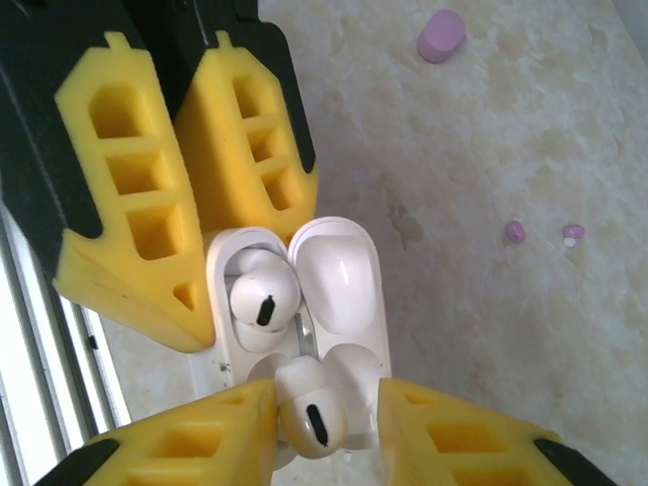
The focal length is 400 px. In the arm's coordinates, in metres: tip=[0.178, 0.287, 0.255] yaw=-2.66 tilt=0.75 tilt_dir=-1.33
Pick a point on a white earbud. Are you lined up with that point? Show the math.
White earbud: at (314, 422)
Where the gripper would land if lowered vertically: (326, 397)
Offset right in the picture: about -0.004 m
Offset up in the picture: about -0.005 m
Picture right, in the arm's axes = (cos(yaw), sin(yaw)) = (cos(-2.66), sin(-2.66)) = (-0.886, -0.463)
Picture up, in the arm's axes = (-sin(yaw), cos(yaw)) = (0.463, -0.886)
Move = offset right * picture right + offset up * picture up = -0.004 * (-0.886, -0.463) + (-0.005) * (0.463, -0.886) = (0.001, 0.006) m
Target = tip + move = (0.178, 0.287) + (0.001, 0.006) = (0.179, 0.293) m
Length of the move = sqrt(0.001^2 + 0.006^2) = 0.006 m
Lined up (within 0.02 m)? 0.006 < 0.02, so yes
